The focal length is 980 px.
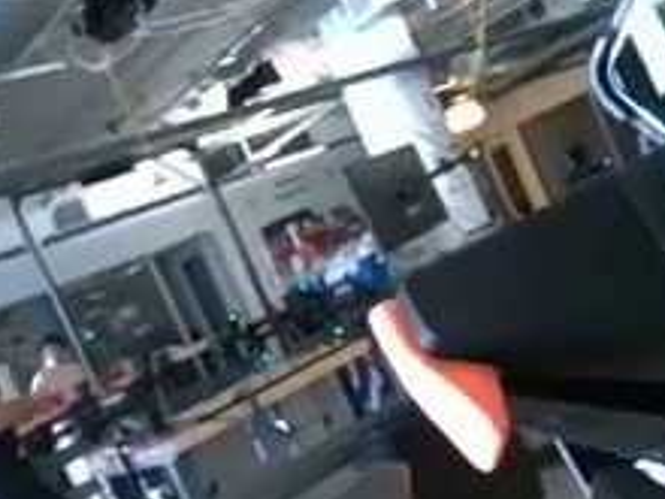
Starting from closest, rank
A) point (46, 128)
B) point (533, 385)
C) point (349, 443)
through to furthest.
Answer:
point (533, 385) < point (349, 443) < point (46, 128)

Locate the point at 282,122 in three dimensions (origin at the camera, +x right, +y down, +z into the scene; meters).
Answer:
(-0.253, -0.669, 5.387)

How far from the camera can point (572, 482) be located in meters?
3.709

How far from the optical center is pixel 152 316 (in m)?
4.933

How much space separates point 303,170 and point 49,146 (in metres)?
1.283

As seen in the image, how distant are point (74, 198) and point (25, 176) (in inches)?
9.89

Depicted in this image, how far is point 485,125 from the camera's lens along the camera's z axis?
17.624ft

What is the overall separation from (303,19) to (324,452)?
2683 millimetres

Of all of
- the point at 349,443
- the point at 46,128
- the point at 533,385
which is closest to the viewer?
the point at 533,385

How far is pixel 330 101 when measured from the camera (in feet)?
17.860

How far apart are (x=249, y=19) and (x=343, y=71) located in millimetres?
559

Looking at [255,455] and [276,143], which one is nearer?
[255,455]

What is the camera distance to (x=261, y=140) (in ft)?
17.538

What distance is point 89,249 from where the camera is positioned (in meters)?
4.995

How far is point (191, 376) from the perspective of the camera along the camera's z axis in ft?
13.459

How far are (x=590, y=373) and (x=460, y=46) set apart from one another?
5548 mm

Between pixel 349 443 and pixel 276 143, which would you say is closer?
pixel 349 443

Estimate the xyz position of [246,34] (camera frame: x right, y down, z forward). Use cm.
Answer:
(-44.2, -112.9, 540.5)

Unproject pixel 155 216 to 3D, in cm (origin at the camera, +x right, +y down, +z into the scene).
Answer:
(-88.0, -15.8, 510.0)

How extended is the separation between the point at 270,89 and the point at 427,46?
35.55 inches

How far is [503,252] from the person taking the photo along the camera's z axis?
0.142m

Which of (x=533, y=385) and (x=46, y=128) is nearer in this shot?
(x=533, y=385)

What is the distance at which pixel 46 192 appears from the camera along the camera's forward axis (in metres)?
5.089
